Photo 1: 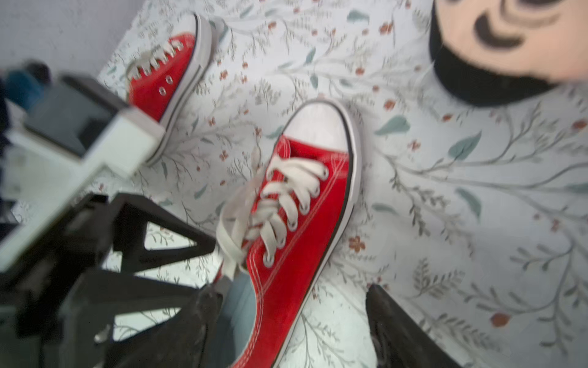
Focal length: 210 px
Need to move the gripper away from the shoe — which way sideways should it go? Right
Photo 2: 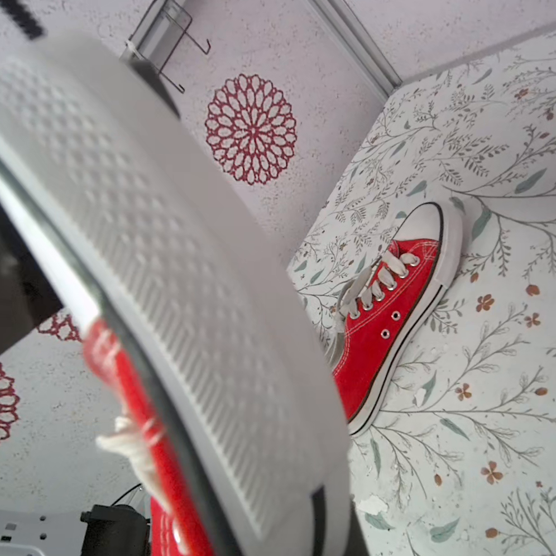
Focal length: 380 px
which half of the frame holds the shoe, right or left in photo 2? Right
